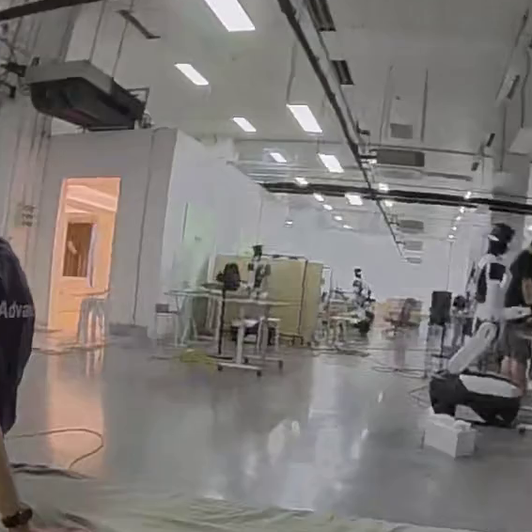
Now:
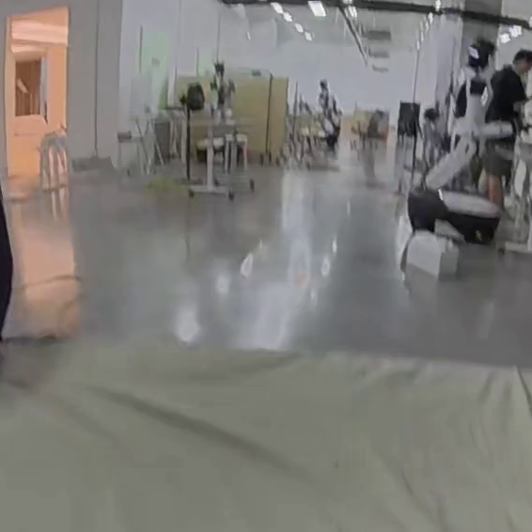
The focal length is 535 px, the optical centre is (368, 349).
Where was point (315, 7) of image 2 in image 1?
[352, 198]
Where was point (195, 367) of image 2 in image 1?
[177, 510]
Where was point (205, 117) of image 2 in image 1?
[240, 297]
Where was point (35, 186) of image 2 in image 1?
[71, 343]
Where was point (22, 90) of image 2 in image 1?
[71, 251]
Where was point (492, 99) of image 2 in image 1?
[511, 282]
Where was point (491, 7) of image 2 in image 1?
[516, 197]
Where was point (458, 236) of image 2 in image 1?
[478, 418]
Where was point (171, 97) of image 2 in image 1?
[210, 274]
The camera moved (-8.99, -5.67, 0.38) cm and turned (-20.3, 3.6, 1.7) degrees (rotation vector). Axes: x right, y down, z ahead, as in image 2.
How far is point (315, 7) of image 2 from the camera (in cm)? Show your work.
In image 1: (352, 198)
Lens distortion: too large to triangulate
Estimated depth ≈ 605.0 cm
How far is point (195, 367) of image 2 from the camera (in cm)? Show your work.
In image 1: (177, 510)
Lens distortion: too large to triangulate
Estimated depth ≈ 92.7 cm
